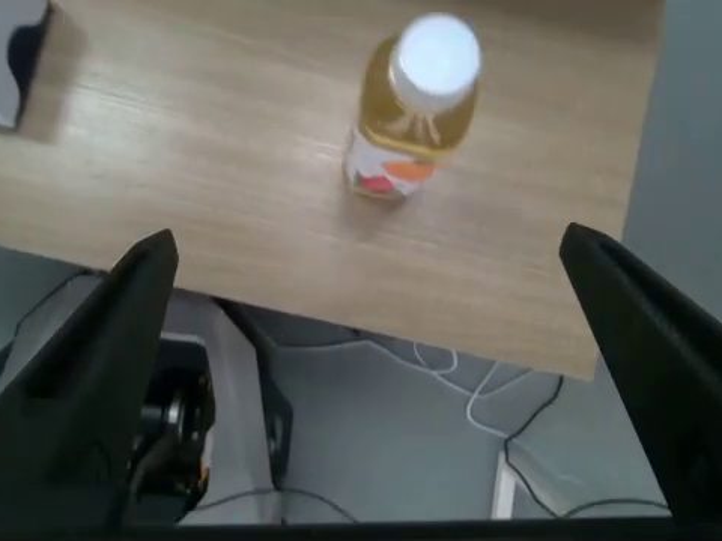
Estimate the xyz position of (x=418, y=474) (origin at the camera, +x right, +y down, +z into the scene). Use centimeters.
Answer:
(13.2, 46.7, 114.3)

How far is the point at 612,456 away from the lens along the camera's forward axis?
115.7cm

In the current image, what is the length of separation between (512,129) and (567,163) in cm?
5.3

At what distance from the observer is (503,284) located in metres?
0.40

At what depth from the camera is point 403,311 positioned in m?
0.39

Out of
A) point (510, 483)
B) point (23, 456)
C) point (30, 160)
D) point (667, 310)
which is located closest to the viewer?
point (23, 456)

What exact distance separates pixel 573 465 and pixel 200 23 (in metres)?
1.17

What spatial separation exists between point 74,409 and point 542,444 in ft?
4.02

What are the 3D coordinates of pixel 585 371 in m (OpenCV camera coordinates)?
(0.179, 0.081, 0.406)

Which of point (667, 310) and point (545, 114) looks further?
point (545, 114)

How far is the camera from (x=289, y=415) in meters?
1.07

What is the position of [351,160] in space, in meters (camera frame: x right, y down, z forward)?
(-0.007, -0.077, 0.343)

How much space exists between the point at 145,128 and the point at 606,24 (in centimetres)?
39.4

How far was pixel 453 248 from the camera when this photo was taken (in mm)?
399

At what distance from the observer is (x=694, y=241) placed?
120.9cm

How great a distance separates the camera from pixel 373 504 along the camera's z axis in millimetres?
1131

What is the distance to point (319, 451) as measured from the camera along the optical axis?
112.3 centimetres

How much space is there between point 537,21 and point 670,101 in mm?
1022

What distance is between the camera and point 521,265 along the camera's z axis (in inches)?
15.93

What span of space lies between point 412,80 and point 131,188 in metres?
0.25

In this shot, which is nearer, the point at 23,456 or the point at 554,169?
the point at 23,456

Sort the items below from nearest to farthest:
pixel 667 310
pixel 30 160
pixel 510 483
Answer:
pixel 667 310 → pixel 30 160 → pixel 510 483

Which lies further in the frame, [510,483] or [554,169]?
[510,483]
